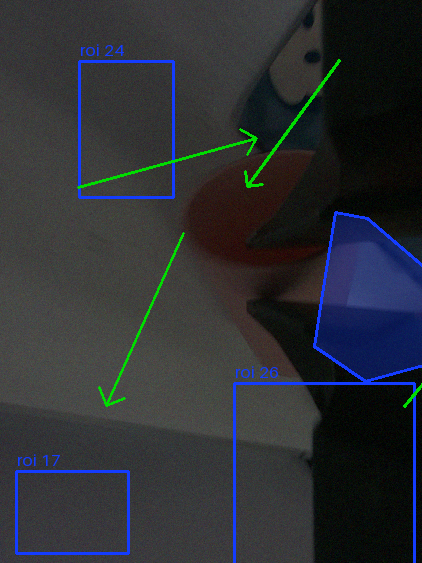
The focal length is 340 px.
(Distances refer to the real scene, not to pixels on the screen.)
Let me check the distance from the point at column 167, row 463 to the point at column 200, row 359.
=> Approx. 0.19 metres
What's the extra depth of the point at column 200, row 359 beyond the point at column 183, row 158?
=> Approx. 0.10 metres
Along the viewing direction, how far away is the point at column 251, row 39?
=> Approx. 0.15 metres
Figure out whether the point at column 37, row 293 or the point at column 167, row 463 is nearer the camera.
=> The point at column 37, row 293
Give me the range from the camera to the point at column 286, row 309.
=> Approx. 0.11 metres
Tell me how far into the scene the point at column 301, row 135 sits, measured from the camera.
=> Approx. 0.19 metres
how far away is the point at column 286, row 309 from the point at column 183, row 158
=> Approx. 0.11 metres
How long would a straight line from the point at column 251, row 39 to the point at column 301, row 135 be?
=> Approx. 0.05 metres
